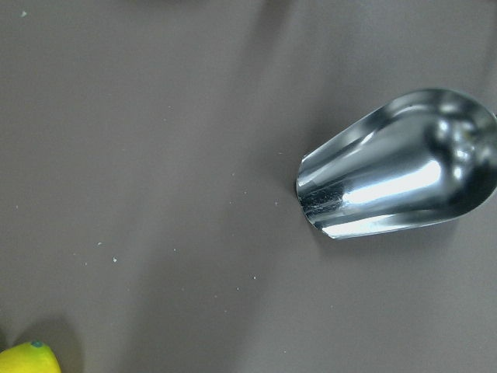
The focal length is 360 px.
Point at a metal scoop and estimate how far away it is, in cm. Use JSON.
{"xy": [413, 165], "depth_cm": 27.6}
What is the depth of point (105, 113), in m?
0.32
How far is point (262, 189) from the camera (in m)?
0.30
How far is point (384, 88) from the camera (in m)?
0.31
